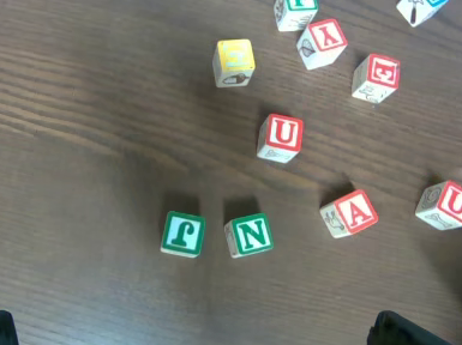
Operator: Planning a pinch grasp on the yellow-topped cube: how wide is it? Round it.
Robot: Looks like 0.04 metres.
